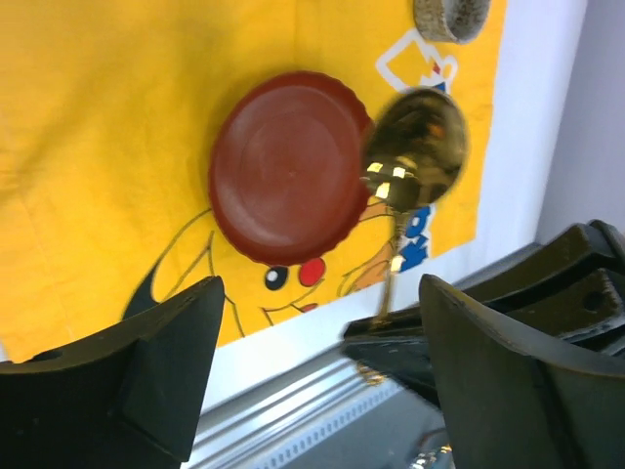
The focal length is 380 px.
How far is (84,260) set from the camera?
0.280 metres

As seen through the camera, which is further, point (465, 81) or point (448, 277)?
point (448, 277)

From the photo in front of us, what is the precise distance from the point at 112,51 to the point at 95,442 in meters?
0.254

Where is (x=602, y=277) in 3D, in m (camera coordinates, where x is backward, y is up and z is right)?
(-0.140, -0.016, 0.106)

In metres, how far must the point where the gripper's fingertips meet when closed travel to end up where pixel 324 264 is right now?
0.270

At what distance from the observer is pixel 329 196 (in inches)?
15.18

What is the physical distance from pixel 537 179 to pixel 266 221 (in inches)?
19.64

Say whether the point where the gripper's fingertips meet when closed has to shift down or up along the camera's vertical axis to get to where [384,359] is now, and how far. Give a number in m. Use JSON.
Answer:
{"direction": "down", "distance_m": 0.043}

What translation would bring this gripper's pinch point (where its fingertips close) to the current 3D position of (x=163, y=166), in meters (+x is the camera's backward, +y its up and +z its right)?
(-0.139, 0.071, -0.118)

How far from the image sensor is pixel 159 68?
264mm

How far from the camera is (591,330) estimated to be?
5.27 inches

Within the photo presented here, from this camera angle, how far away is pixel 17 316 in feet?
0.880

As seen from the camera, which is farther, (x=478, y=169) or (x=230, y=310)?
(x=478, y=169)

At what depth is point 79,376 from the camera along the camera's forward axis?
0.204ft

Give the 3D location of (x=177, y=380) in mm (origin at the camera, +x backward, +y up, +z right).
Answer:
(-103, -39, -38)

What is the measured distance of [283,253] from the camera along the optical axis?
0.370 m

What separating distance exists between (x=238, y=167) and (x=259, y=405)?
0.283 metres

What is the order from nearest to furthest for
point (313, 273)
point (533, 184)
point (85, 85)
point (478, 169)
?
point (85, 85) < point (313, 273) < point (478, 169) < point (533, 184)

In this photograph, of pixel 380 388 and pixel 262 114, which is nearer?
pixel 262 114

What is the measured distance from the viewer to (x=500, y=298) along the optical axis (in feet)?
0.562

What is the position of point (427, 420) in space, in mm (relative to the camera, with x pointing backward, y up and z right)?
(-694, -339, 201)

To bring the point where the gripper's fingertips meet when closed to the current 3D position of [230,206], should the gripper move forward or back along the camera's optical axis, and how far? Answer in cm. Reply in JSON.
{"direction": "forward", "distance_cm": 17.9}

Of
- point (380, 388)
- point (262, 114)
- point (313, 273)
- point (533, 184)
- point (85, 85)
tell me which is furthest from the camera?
point (533, 184)

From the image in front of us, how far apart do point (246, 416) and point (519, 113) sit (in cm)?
53.5

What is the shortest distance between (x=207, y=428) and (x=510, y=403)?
409 mm

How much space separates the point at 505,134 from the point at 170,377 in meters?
0.554

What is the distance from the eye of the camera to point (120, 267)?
29.7 centimetres
